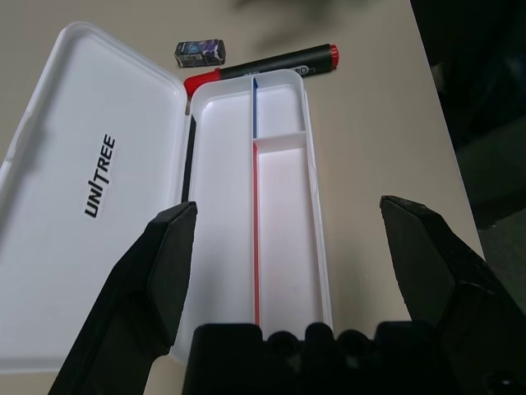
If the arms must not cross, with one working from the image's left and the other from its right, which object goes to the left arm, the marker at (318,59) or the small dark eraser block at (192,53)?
The small dark eraser block
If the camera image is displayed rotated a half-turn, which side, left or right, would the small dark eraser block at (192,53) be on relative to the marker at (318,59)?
Right
